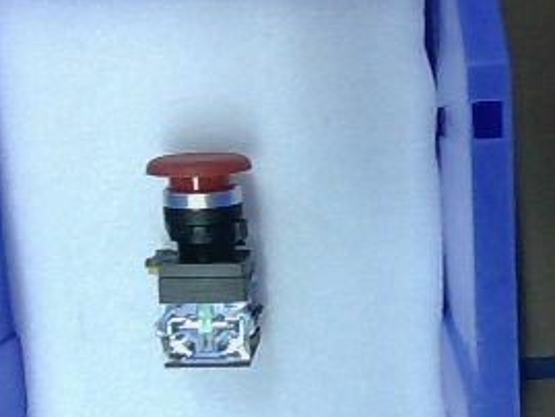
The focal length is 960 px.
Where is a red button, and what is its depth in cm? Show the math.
Position in the image: (192, 172)
Endpoints: (149, 173), (232, 173)
Size in the image = 232 − 149 = 83 px
Actual size ≈ 2.9 cm
Distance = focal length × actual size / size in the image = 960 × 2.9 / 83 = 33.5 cm
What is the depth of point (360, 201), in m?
0.371
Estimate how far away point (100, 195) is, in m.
0.374
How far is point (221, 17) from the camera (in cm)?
36.3
